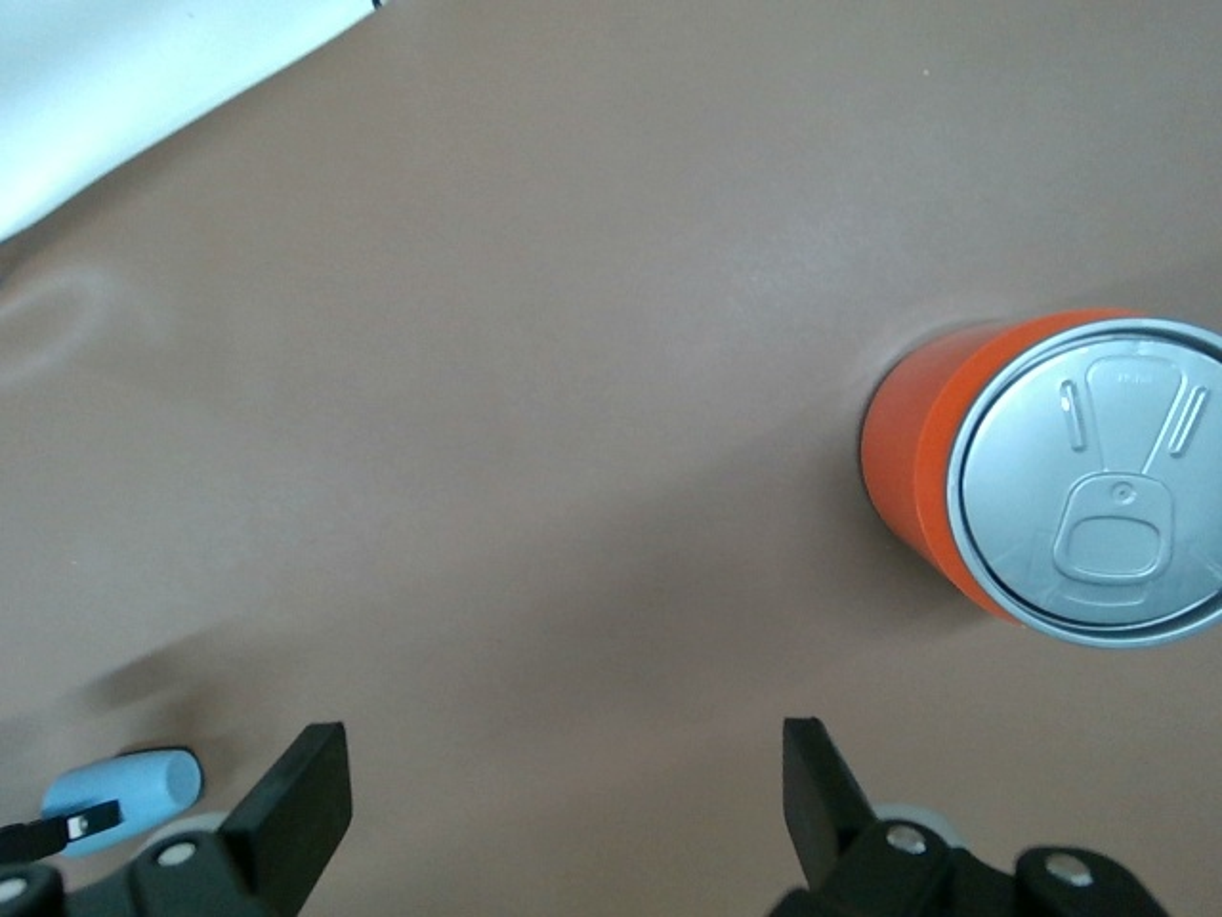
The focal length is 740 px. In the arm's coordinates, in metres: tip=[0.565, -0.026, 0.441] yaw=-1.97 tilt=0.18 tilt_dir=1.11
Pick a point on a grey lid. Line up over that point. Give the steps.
Grey lid: at (1083, 488)
Spot straight below the gripper: (696, 478)
Error right in the picture ≈ 0.206 m
Error up in the picture ≈ 0.022 m
Picture right, in the arm's axes = (cos(yaw), sin(yaw)) = (cos(-1.97), sin(-1.97)) = (-0.389, -0.921)
Picture up, in the arm's axes = (-sin(yaw), cos(yaw)) = (0.921, -0.389)
Move = error right × picture right + error up × picture up = 0.206 × (-0.389, -0.921) + 0.022 × (0.921, -0.389) = (-0.060, -0.198) m
Target = tip + move = (0.565, -0.026) + (-0.060, -0.198) = (0.505, -0.224) m
Length of the move = √((-0.060)² + (-0.198)²) = 0.207 m
Already lined up (within 0.02 m)? 0.207 ≥ 0.02, so no
